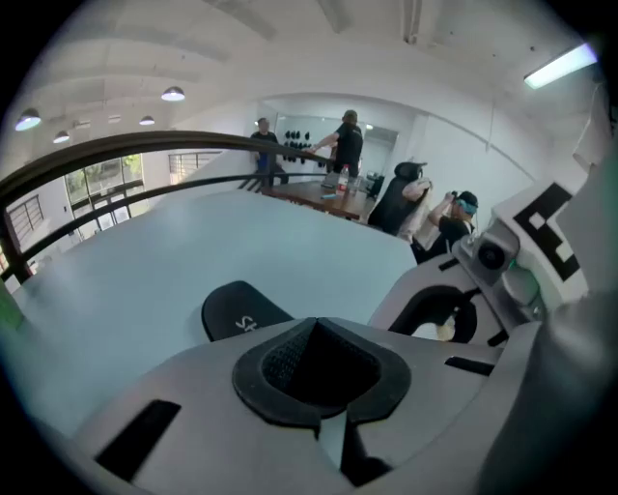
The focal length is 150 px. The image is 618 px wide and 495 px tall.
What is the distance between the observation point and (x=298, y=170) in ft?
13.239

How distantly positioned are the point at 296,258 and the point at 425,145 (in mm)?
2599

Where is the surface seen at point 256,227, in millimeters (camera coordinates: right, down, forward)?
(-144, -46, 353)

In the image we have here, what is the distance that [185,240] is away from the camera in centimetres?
25.6

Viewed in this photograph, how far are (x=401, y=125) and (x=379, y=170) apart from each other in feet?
5.505

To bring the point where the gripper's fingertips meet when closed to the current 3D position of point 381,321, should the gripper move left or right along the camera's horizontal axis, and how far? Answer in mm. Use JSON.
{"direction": "right", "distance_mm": 40}

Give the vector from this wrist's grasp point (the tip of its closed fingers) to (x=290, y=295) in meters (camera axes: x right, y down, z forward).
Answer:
(-0.042, 0.019, 0.095)

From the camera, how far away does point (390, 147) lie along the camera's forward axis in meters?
3.537

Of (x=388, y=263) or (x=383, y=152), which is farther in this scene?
(x=383, y=152)

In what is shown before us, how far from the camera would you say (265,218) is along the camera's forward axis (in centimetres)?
41.3

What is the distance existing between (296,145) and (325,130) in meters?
0.966

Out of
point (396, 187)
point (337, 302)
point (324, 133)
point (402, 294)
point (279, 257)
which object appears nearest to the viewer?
point (402, 294)

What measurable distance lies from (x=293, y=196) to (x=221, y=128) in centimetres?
430.3

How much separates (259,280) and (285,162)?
182.87 inches

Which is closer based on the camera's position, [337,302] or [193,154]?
[337,302]

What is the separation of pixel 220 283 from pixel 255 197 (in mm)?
467

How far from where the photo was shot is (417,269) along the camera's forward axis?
0.098 metres

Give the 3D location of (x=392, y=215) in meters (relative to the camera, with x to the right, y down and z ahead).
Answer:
(0.596, -0.233, 1.005)

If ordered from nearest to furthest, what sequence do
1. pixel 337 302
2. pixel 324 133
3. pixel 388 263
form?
pixel 337 302, pixel 388 263, pixel 324 133

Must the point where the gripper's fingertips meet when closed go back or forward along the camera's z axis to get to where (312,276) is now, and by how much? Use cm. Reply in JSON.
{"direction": "forward", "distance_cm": 13.5}

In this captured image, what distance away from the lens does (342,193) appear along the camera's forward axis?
40.55 inches

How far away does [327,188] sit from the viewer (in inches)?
47.94

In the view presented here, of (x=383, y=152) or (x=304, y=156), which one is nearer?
(x=304, y=156)

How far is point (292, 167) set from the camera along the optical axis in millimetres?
4039

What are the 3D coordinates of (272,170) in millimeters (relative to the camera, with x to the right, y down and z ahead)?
(-305, -568, 1004)

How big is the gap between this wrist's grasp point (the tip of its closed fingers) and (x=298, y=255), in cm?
18.5

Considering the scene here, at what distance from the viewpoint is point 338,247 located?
0.343 meters
